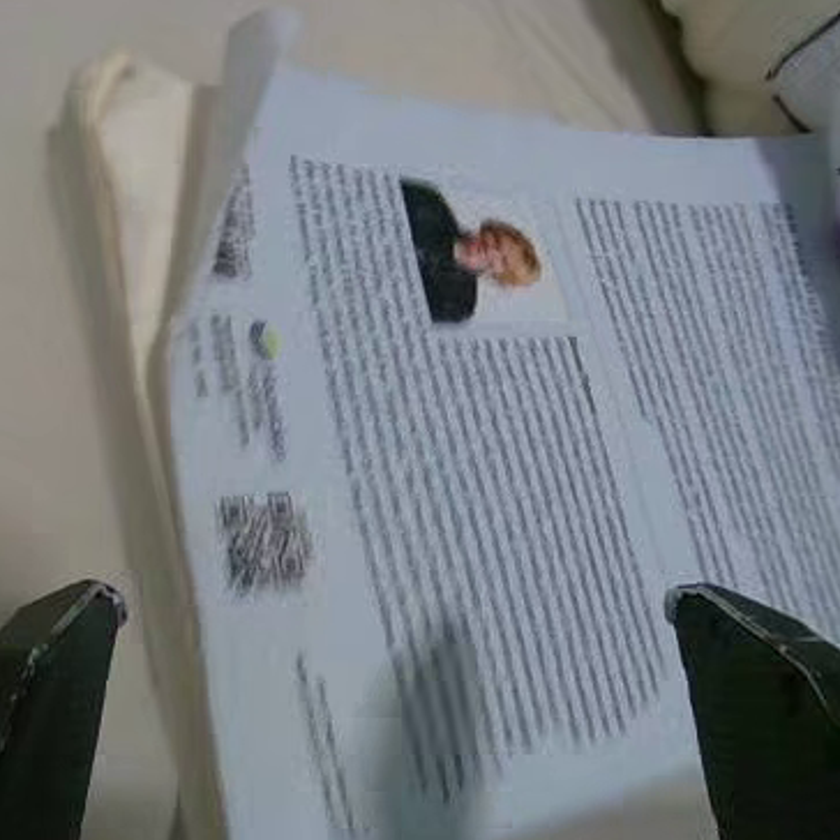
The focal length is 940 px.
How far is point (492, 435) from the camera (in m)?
0.189
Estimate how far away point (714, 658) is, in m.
0.101
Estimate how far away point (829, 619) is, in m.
0.225
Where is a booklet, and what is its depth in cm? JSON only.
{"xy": [508, 375], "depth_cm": 19.6}
